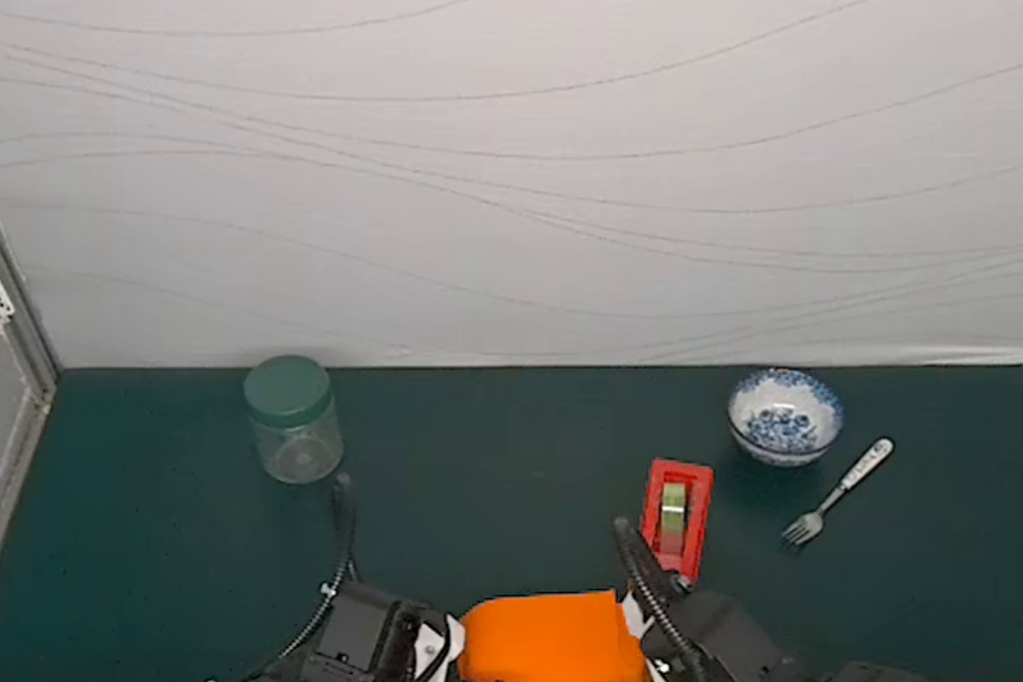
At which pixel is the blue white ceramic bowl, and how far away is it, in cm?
(785, 416), 118.2 cm
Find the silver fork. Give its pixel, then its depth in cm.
(808, 528), 111.5 cm
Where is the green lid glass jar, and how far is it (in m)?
(291, 405), 1.074 m
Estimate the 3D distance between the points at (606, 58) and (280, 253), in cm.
39.2
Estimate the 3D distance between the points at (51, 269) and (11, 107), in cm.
19.5
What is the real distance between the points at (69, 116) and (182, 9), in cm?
16.0
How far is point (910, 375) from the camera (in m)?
1.301
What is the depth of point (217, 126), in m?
1.042
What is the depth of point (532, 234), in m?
1.149
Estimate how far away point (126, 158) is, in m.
1.056
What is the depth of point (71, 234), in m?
1.136
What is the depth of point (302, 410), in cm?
107.5
